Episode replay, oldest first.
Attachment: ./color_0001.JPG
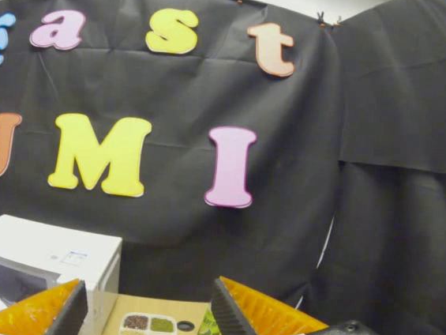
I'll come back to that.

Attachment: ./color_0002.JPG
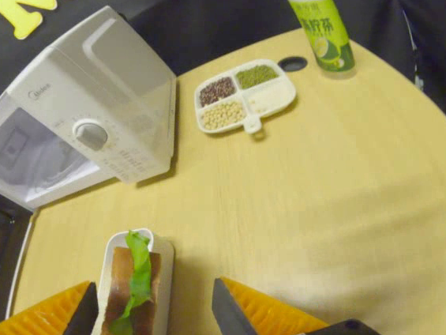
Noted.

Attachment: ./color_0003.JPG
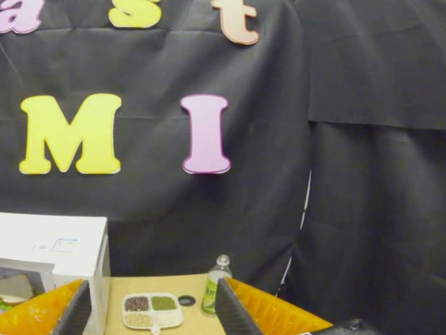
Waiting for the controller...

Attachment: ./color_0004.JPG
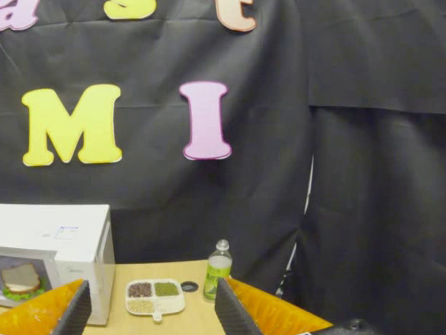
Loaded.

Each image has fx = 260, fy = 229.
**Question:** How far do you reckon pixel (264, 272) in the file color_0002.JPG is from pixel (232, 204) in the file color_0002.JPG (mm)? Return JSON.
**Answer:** {"value_mm": 97}

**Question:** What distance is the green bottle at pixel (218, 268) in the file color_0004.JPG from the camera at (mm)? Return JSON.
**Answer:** {"value_mm": 582}

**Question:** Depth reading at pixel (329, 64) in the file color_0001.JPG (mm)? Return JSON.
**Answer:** {"value_mm": 968}

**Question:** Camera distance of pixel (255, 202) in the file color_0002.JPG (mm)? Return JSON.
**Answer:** {"value_mm": 274}

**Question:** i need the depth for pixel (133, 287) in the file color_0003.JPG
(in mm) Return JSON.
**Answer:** {"value_mm": 668}

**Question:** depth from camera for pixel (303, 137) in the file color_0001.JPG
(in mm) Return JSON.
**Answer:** {"value_mm": 949}

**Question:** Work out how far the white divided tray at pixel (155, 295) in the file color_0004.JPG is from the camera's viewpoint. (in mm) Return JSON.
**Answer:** {"value_mm": 598}

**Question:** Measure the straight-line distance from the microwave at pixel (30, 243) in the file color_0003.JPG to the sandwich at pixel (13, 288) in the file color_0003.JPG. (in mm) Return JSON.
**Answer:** {"value_mm": 192}

